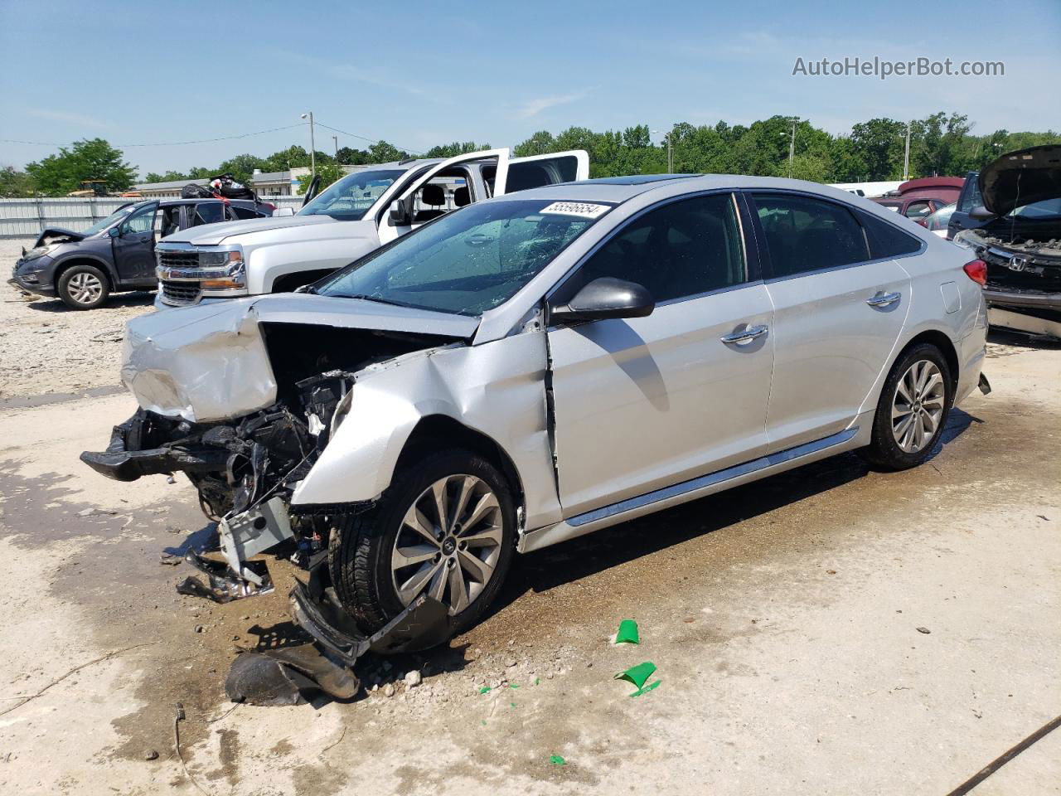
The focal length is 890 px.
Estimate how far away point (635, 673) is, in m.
3.393
